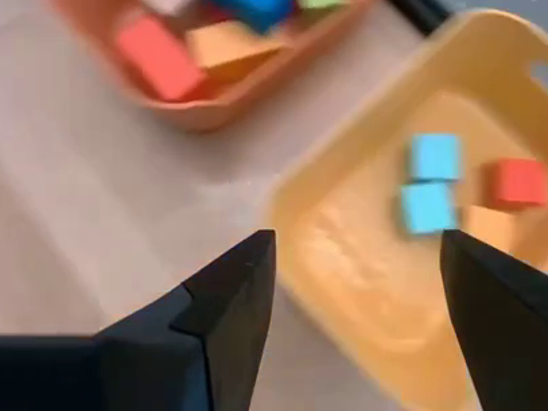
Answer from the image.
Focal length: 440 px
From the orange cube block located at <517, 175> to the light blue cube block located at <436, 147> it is 5.5 centimetres.
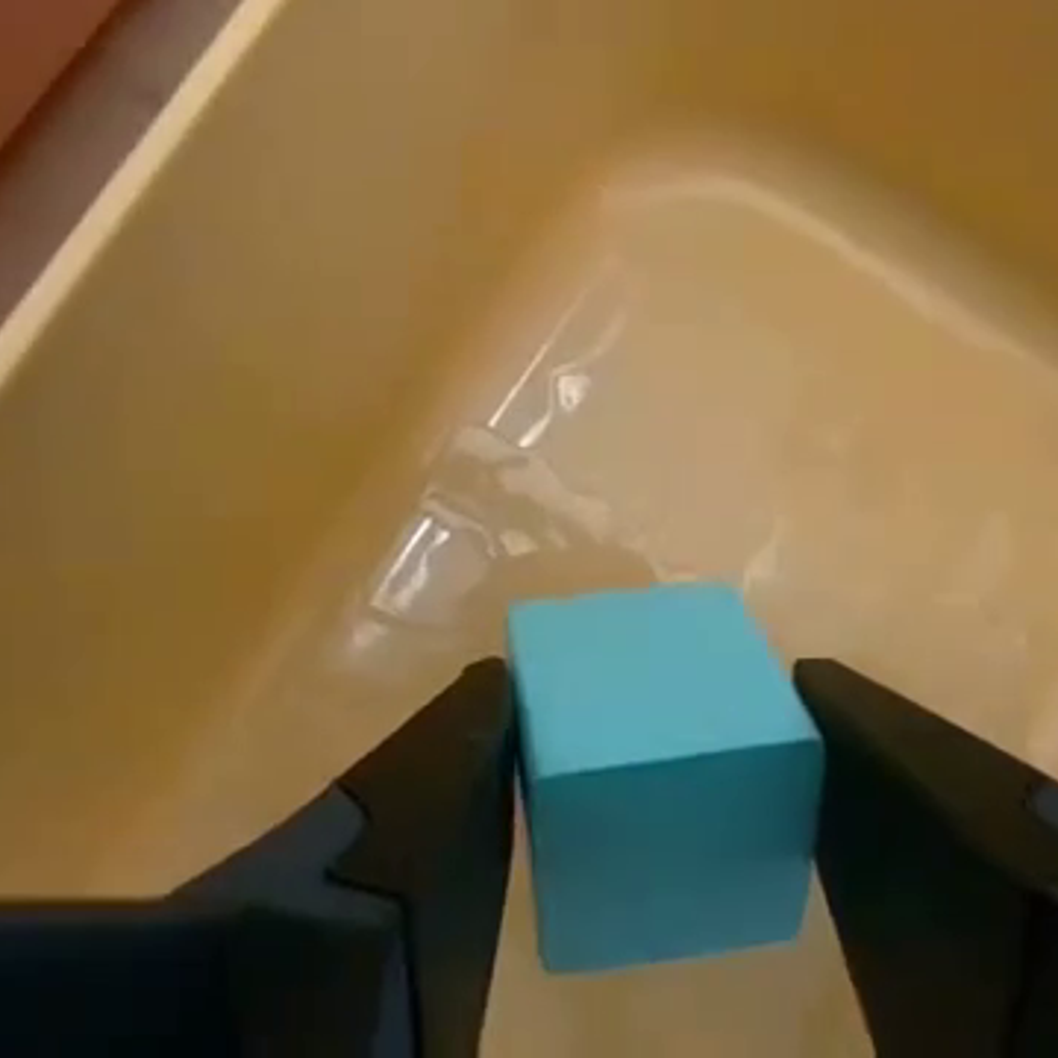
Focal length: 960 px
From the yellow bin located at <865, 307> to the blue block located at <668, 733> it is 9.1 centimetres.
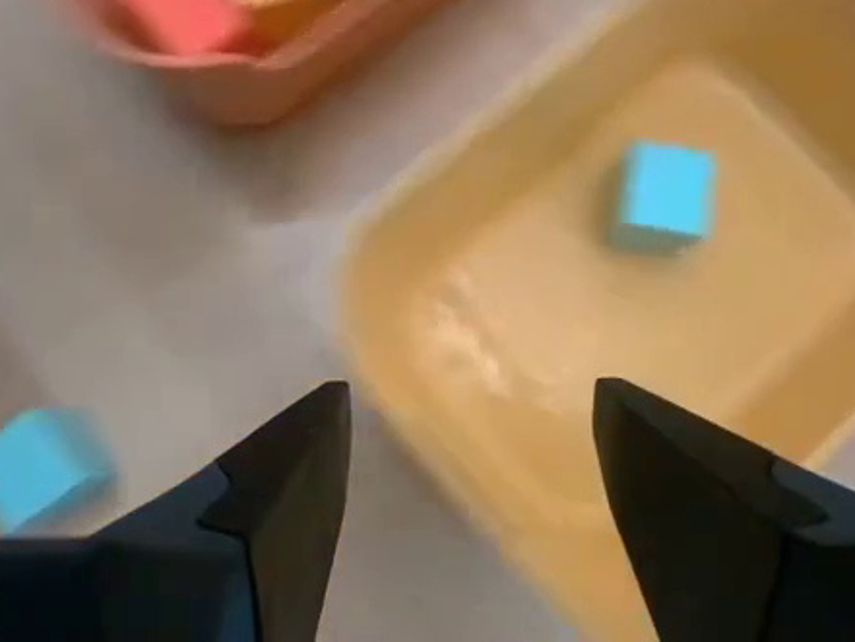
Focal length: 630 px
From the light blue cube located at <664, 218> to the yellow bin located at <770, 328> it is 6.6 centimetres.
